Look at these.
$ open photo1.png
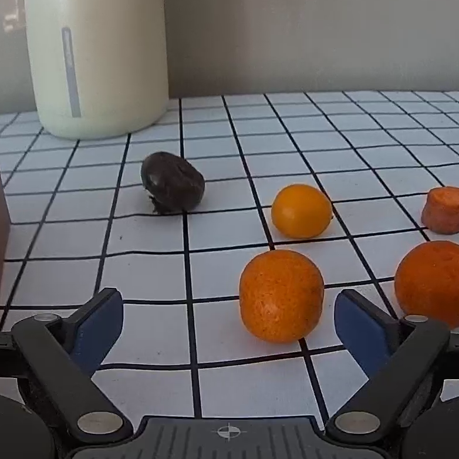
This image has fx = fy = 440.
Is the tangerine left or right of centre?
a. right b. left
a.
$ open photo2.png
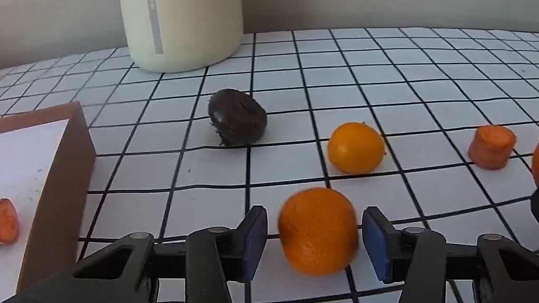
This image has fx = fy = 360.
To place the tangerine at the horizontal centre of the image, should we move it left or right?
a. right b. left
b.
